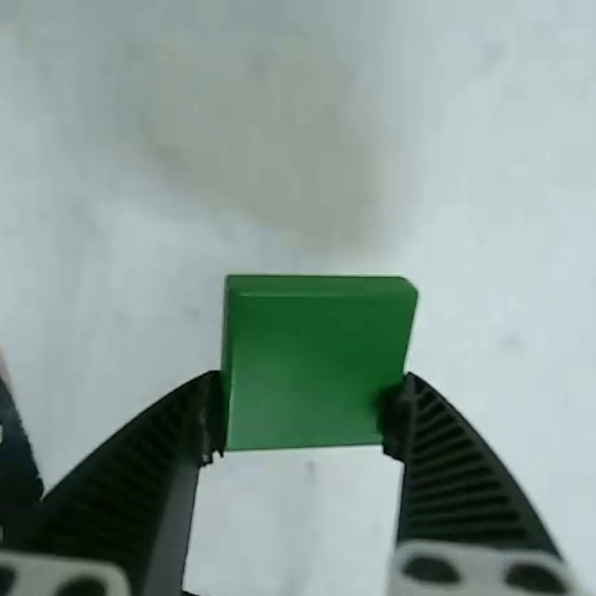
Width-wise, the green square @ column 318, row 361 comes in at 4 cm.
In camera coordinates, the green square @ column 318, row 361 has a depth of 12 cm.
